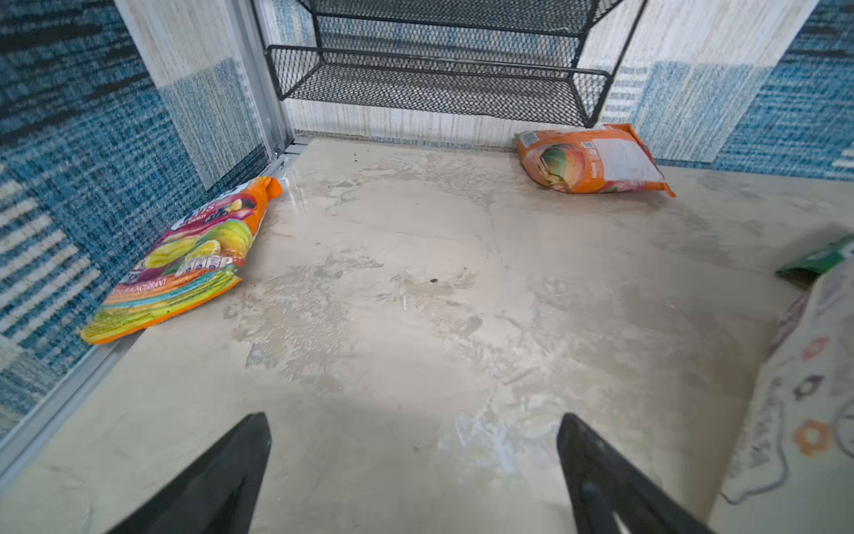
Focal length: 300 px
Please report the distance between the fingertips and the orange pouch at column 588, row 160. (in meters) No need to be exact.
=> 0.35 meters
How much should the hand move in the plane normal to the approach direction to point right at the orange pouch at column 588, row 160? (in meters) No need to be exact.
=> right: 0.20 meters, up: 0.03 meters
